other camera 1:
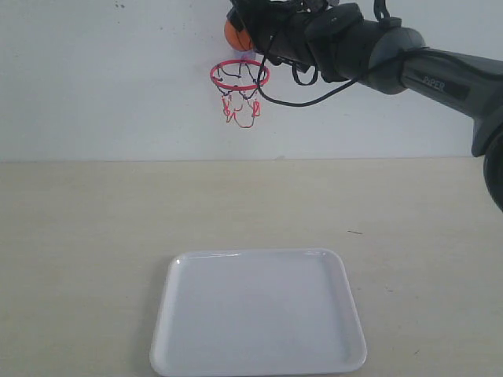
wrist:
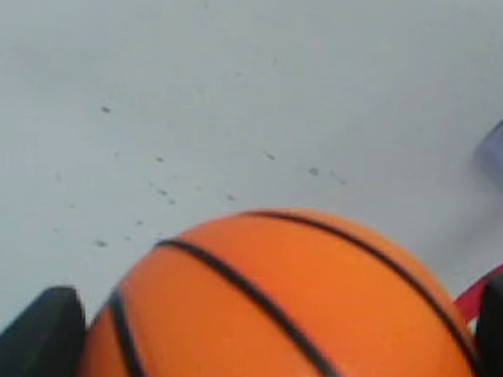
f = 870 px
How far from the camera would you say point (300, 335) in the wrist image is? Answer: 104 mm.
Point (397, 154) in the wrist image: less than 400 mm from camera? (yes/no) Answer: Yes.
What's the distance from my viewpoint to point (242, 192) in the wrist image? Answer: 249 mm.
